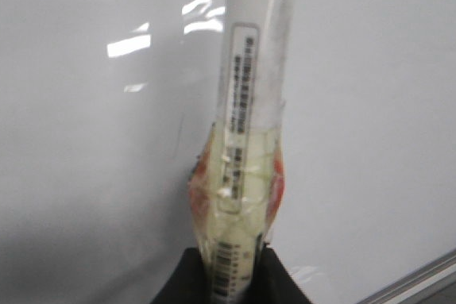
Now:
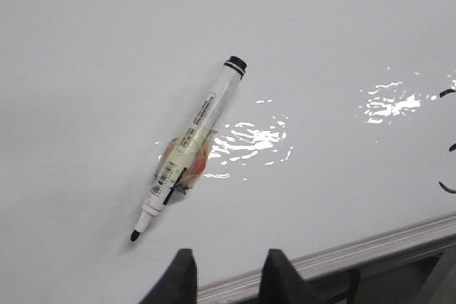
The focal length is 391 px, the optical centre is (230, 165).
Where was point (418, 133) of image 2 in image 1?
out of view
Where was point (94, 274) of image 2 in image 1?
out of view
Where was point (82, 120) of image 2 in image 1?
out of view
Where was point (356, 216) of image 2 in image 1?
[398, 249]
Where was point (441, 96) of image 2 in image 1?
out of view
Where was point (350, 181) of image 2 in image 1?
[394, 205]
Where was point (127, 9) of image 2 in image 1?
out of view
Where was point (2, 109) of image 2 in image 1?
out of view
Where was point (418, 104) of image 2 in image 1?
out of view
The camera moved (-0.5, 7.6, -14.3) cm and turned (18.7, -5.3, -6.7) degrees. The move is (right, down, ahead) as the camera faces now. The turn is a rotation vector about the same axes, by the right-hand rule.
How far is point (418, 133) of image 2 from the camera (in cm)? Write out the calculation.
Match in image 1: out of view, so can't triangulate
Estimated depth: about 31.7 cm
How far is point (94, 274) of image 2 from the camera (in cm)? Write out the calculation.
Match in image 1: out of view, so can't triangulate
Estimated depth: about 27.1 cm
